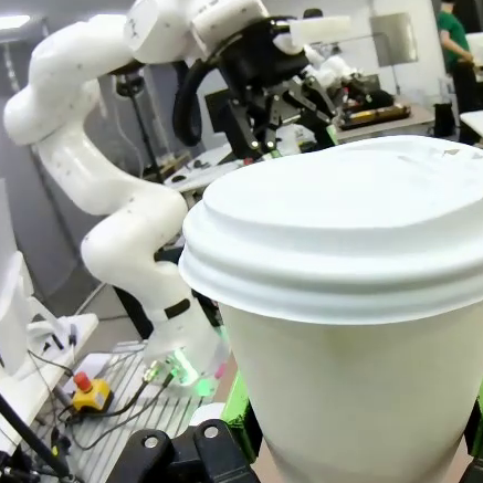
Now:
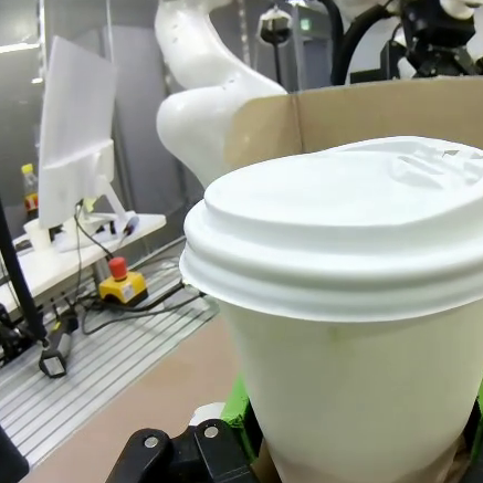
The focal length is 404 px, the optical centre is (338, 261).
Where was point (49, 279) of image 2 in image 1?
[29, 412]
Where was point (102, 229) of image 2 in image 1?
[48, 346]
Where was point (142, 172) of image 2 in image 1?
[33, 247]
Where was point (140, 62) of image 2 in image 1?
[4, 137]
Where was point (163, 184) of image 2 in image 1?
[55, 251]
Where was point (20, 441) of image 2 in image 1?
out of view
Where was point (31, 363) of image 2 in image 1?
out of view
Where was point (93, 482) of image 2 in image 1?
out of view
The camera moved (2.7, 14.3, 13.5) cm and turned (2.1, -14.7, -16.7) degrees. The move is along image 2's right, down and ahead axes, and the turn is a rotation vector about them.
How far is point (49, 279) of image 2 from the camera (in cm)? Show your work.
Same point in image 1: (29, 412)
Lens distortion: too large to triangulate
Estimated depth ≈ 68.8 cm
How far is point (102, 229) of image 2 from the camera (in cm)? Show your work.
Same point in image 1: (48, 346)
Lens distortion: too large to triangulate
Estimated depth ≈ 90.3 cm
